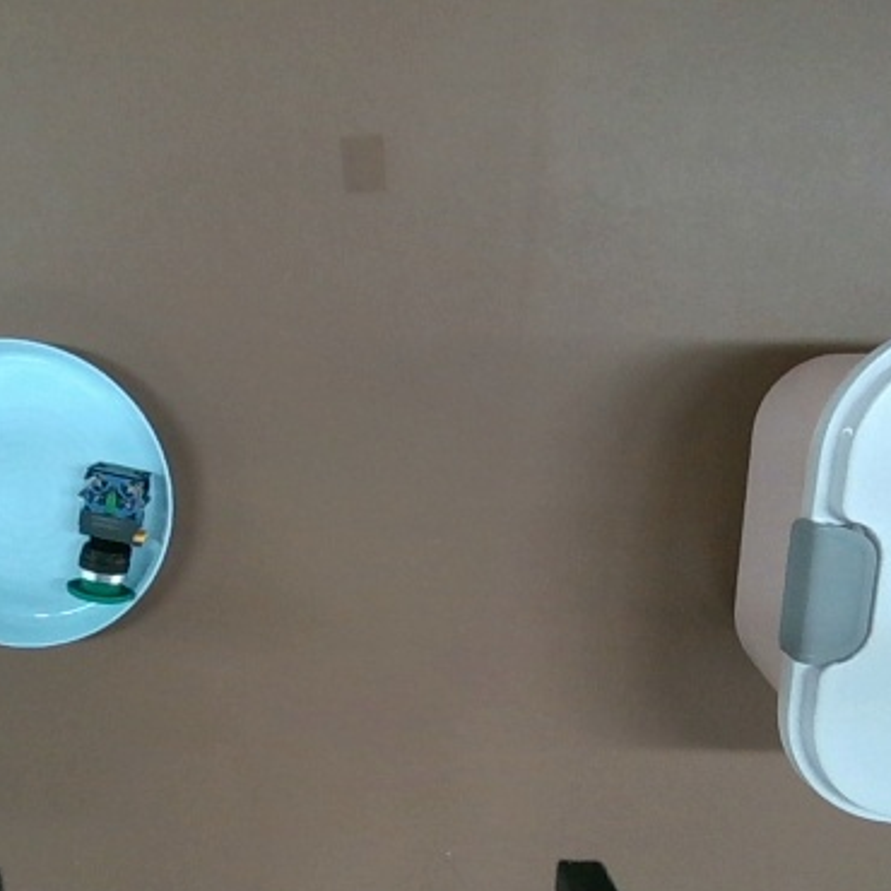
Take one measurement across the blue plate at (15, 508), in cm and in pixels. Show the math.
Physical span ~ 18.3 cm
Opposite edges: (15, 340), (15, 646)
Apparent span = 646 - 340 = 306 px
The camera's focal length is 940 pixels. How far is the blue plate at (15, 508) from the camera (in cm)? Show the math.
Distance = focal length * physical span / apparent span = 940 * 18.3 / 306 = 56.2 cm
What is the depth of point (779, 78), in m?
0.498
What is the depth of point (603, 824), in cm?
61.2
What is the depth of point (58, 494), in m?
0.559
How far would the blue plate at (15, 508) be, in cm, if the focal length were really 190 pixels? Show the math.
Distance = focal length * physical span / apparent span = 190 * 18.3 / 306 = 11.4 cm
